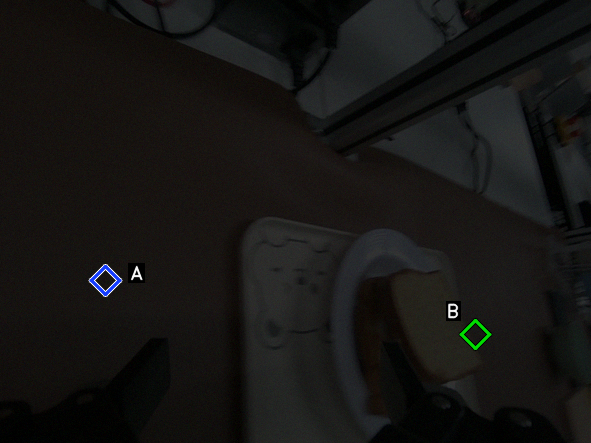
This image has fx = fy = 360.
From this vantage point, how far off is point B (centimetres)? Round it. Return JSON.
{"value_cm": 57}

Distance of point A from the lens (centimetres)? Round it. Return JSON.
{"value_cm": 22}

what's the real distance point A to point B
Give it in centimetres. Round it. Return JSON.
{"value_cm": 55}

